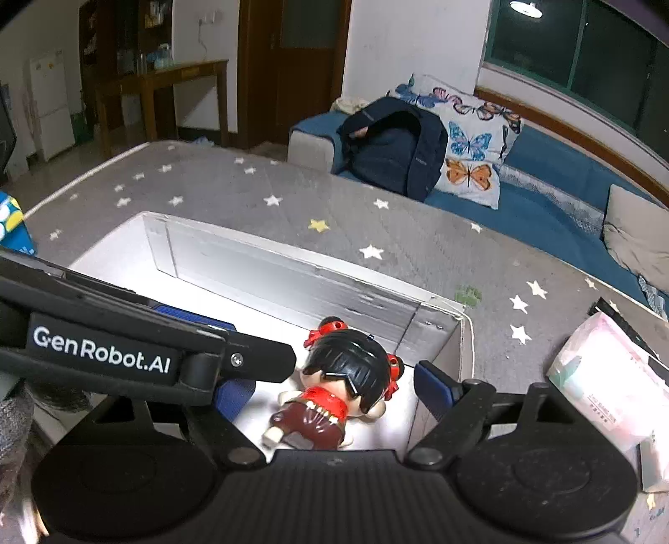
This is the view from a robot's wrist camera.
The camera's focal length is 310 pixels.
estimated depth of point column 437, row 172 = 107.8 centimetres
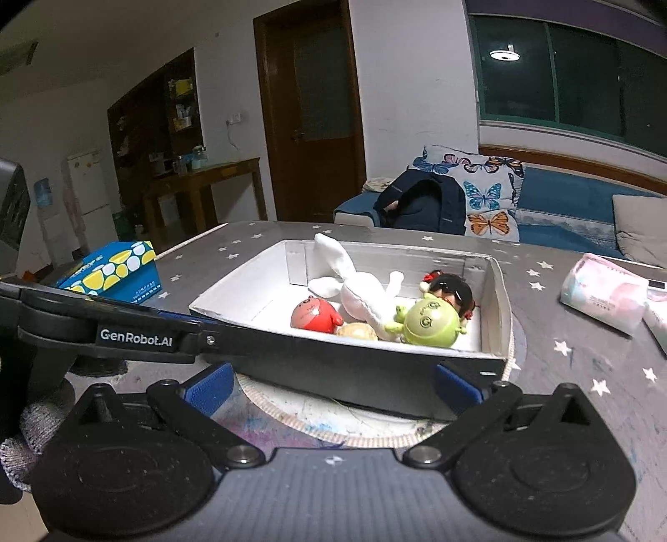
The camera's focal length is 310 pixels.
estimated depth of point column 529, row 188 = 146.3 centimetres
